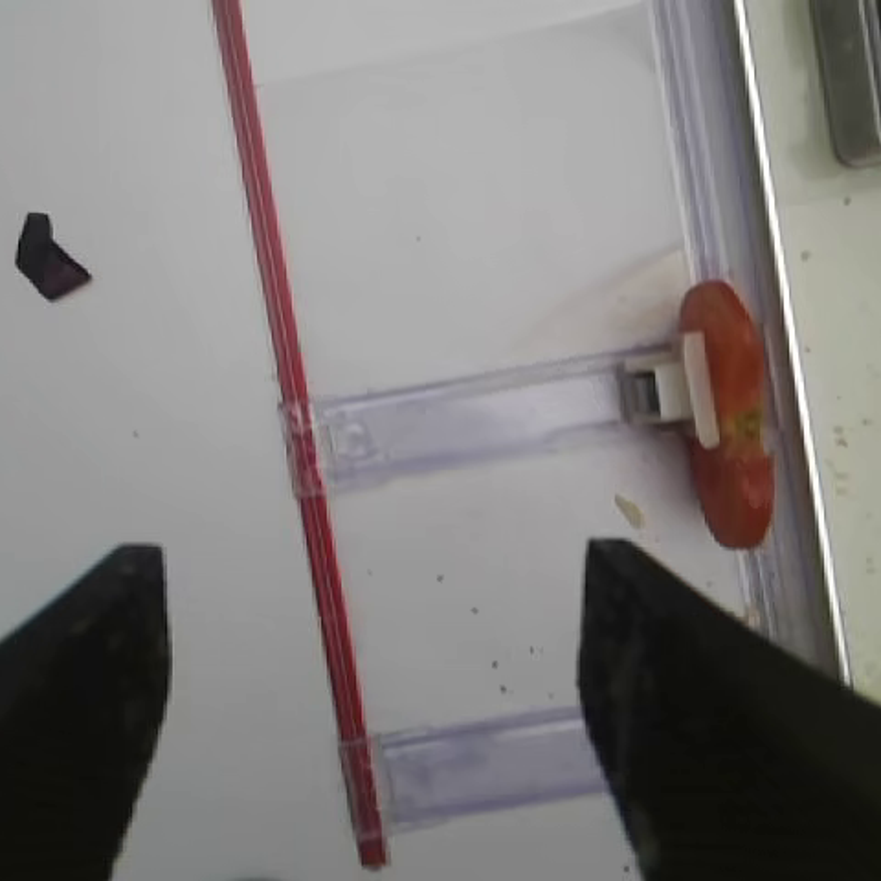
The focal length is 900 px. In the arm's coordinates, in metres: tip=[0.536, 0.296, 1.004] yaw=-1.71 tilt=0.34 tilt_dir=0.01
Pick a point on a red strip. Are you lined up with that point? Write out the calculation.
Red strip: pixel (230, 28)
Where the gripper would land: (398, 444)
Gap right in the picture ≈ -0.064 m
Gap up in the picture ≈ 0.165 m
Picture right, in the arm's axes = (cos(yaw), sin(yaw)) = (cos(-1.71), sin(-1.71)) = (-0.139, -0.990)
Picture up, in the arm's axes = (-sin(yaw), cos(yaw)) = (0.990, -0.139)
Move = gap right * picture right + gap up * picture up = -0.064 * (-0.139, -0.990) + 0.165 * (0.990, -0.139) = (0.172, 0.040) m
New position = tip + move = (0.536, 0.296) + (0.172, 0.040) = (0.708, 0.336) m
Distance to move = sqrt(0.172^2 + 0.040^2) = 0.177 m
Lined up (within 0.02 m)? 0.177 >= 0.02, so no
